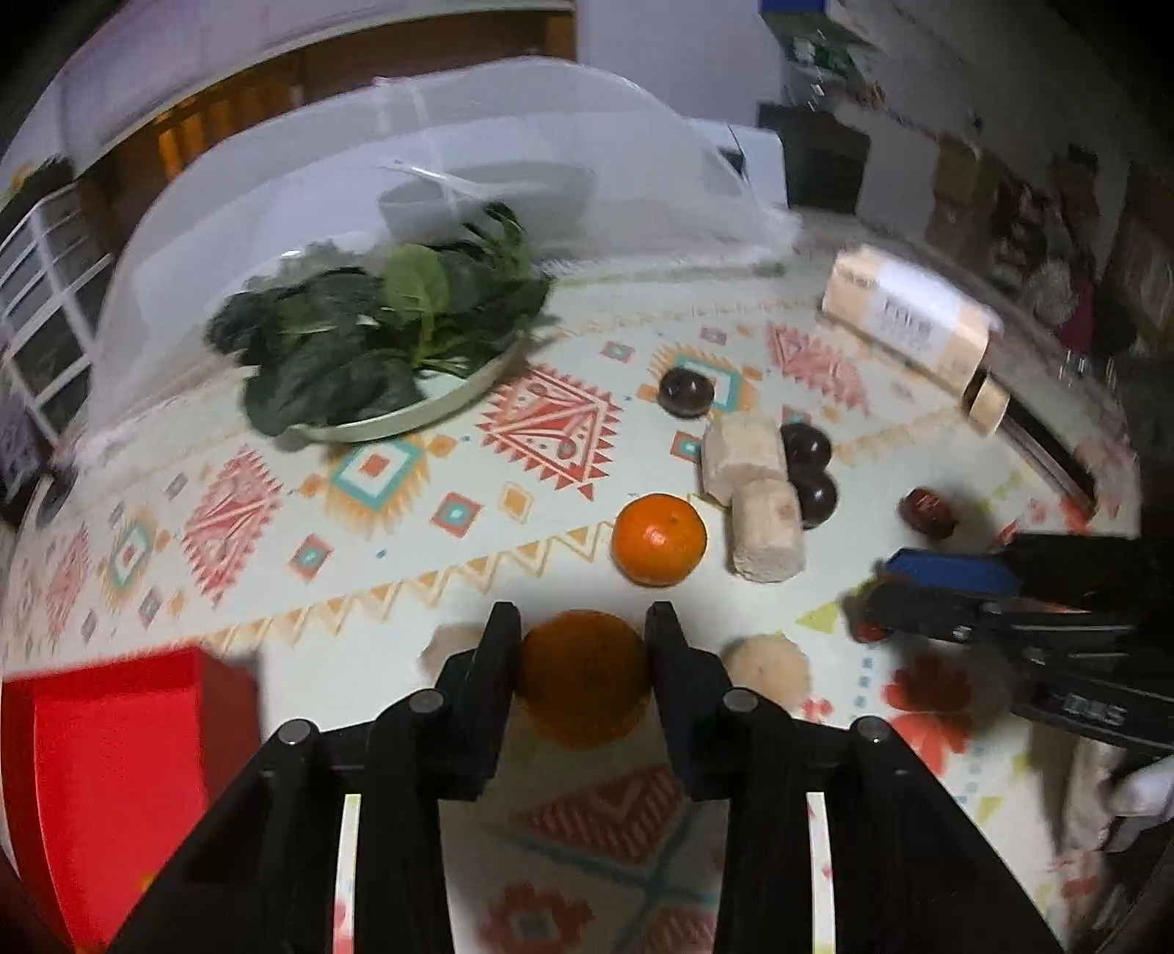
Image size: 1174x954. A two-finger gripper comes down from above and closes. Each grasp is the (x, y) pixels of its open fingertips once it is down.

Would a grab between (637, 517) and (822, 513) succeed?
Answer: No

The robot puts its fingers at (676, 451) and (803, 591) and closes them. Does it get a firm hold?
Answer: Yes

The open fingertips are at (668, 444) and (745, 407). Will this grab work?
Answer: No

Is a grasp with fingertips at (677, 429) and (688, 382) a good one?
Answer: Yes

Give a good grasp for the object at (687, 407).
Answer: [[623, 393], [743, 412]]

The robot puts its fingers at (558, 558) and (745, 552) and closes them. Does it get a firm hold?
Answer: No

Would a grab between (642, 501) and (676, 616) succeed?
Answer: Yes

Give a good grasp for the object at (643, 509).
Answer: [[637, 478], [672, 649]]

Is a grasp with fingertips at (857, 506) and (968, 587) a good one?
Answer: No

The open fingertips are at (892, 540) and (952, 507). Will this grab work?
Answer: Yes

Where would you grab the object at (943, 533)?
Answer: [[870, 481], [974, 562]]

